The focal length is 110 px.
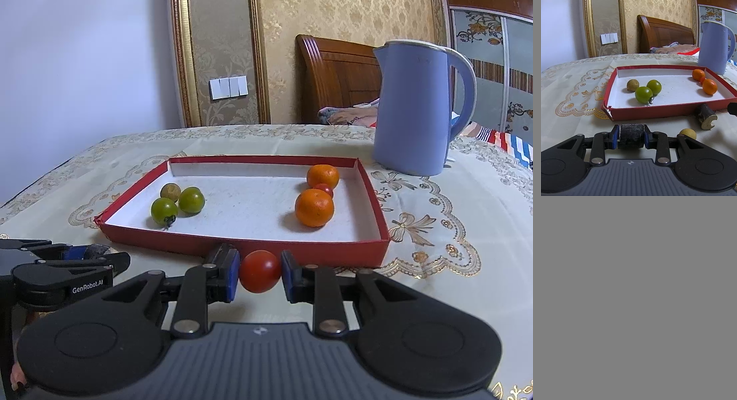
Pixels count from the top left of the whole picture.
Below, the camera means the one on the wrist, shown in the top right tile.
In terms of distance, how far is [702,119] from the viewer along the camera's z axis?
0.162 meters

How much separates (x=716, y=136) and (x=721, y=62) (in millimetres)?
388

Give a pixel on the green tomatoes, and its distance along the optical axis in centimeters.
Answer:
(643, 94), 21.7 centimeters

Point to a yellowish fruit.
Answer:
(688, 133)

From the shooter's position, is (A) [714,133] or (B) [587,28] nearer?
(A) [714,133]

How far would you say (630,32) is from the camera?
1.066 meters

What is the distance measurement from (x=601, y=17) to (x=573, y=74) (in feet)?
2.241

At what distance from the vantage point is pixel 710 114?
155mm

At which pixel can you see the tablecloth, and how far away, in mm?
(556, 105), 228 mm

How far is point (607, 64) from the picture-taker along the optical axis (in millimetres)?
473

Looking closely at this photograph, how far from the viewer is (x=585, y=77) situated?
360mm

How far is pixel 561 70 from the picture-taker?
472 millimetres

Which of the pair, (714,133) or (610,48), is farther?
(610,48)

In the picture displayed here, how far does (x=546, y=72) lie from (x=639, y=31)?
3.432ft

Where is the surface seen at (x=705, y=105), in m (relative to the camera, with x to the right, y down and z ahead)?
(0.120, 0.013, 0.177)

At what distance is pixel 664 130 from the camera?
17.4cm

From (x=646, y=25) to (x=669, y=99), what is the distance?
1165 millimetres

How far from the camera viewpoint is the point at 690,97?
25.0 cm

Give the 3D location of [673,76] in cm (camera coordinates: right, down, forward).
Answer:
(10.9, -6.8, 34.2)

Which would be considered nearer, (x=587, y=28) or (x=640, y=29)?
(x=587, y=28)
